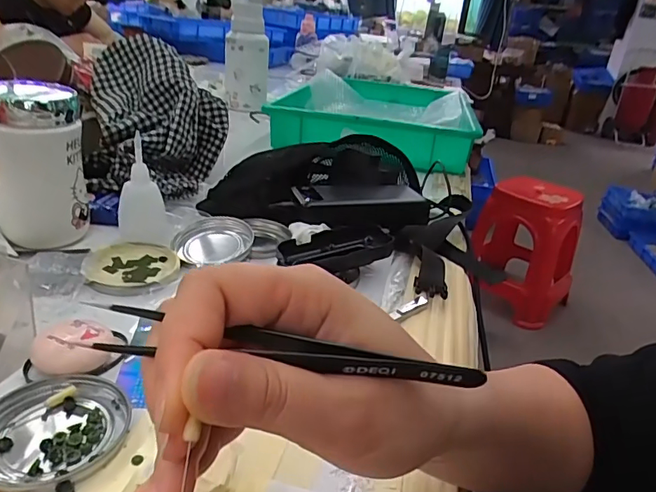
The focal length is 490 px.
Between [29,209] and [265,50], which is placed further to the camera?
[265,50]

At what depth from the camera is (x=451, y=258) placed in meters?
0.54

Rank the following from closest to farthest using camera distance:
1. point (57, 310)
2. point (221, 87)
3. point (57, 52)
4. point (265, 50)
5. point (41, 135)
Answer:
point (57, 310)
point (41, 135)
point (57, 52)
point (265, 50)
point (221, 87)

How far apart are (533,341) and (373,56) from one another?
3.866 feet

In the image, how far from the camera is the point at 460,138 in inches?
30.42

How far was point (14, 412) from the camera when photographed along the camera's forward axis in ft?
0.94

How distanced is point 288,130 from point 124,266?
47.4 cm

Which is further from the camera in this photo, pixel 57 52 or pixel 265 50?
pixel 265 50

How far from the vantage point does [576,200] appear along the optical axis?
5.940 ft

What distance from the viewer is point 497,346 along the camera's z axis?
1748 mm

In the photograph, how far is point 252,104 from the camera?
45.28 inches

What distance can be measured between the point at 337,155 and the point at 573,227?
144.5cm

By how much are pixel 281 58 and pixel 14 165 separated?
1.91 metres

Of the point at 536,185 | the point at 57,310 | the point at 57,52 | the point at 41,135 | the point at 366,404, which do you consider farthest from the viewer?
the point at 536,185

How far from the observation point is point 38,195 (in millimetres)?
449

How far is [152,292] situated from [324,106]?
86.3 centimetres

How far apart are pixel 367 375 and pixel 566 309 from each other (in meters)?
2.02

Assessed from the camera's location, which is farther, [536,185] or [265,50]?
[536,185]

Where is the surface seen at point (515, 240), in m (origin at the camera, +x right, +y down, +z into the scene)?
(0.828, -0.023, 2.173)

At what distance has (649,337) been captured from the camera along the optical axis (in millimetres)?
1960

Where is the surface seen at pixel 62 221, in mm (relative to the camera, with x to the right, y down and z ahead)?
(-251, -23, 465)

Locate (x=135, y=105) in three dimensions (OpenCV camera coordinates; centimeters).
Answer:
(-24.3, -17.7, 62.1)

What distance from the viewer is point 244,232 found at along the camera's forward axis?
0.51 m
